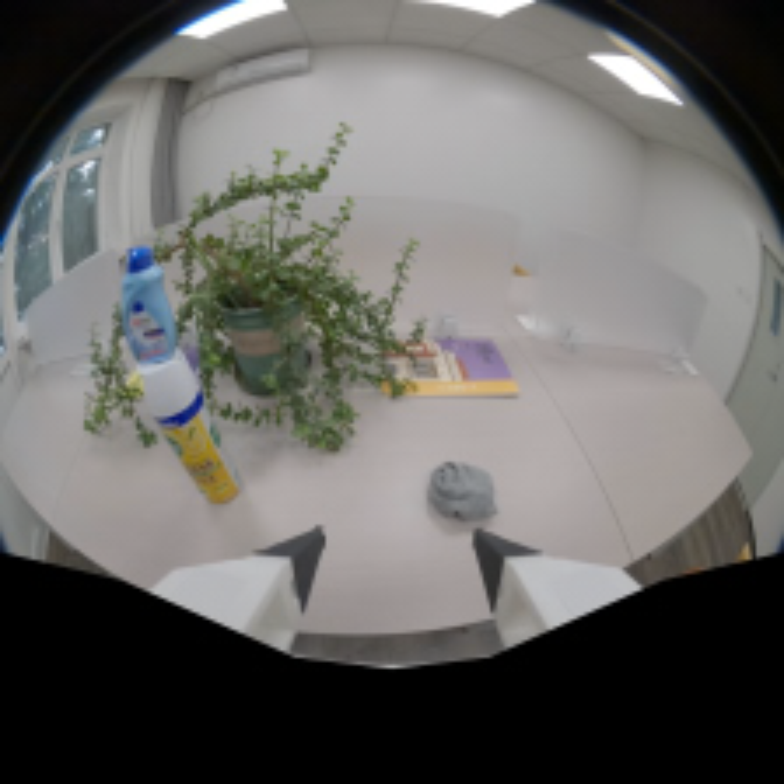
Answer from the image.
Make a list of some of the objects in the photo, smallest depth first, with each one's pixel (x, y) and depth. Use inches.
blue bottle: [148, 323]; 7.7 in
yellow spray can: [173, 393]; 9.2 in
gray cloth: [460, 491]; 13.2 in
green potted plant: [274, 306]; 15.4 in
purple and yellow book: [453, 365]; 23.6 in

